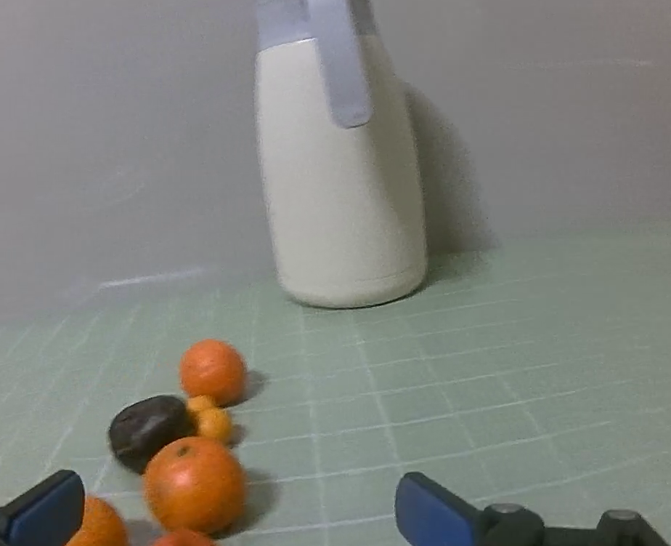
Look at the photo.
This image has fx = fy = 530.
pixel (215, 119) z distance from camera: 518 millimetres
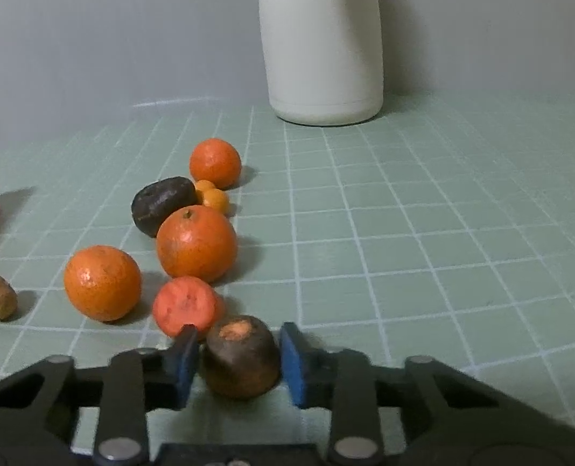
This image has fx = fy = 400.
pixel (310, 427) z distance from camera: 139 millimetres
